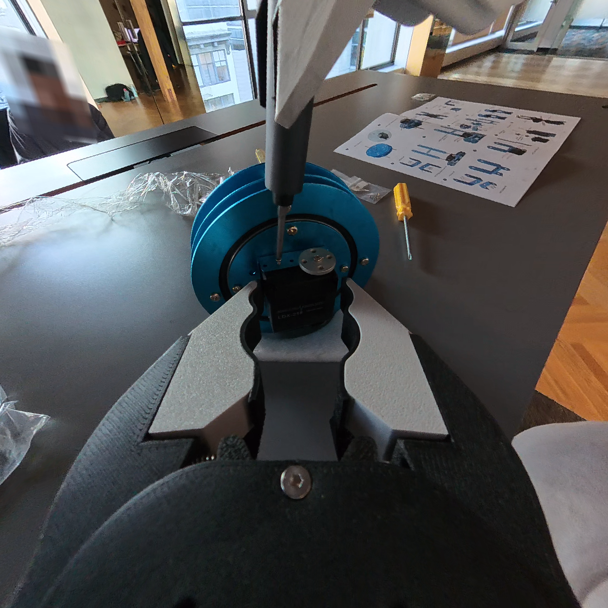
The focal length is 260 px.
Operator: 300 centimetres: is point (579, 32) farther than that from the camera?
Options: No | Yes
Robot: Yes
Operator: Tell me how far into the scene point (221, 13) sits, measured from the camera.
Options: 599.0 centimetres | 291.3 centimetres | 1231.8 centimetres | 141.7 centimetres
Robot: 291.3 centimetres
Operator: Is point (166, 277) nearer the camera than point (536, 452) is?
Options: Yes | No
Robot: No
